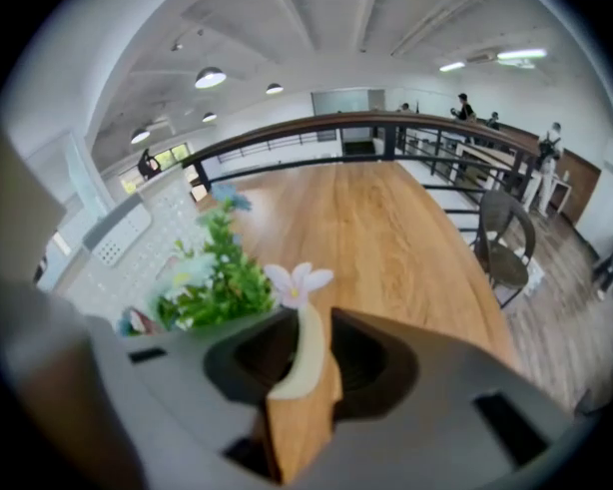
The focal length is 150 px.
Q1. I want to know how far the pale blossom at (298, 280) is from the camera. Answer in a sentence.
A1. In this image, the depth of the pale blossom at (298, 280) is roughly 248 mm.

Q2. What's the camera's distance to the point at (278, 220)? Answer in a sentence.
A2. The z-distance from the camera to the point at (278, 220) is 402 mm.

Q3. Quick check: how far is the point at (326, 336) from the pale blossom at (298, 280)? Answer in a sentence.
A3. Between the point at (326, 336) and the pale blossom at (298, 280), the distance is 99 mm.

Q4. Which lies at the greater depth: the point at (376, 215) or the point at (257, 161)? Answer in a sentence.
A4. Between the point at (257, 161) and the point at (376, 215), the one that lies farther from the camera is the point at (257, 161).

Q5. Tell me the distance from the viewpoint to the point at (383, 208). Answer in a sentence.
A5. In this image, the depth of the point at (383, 208) is roughly 349 mm.

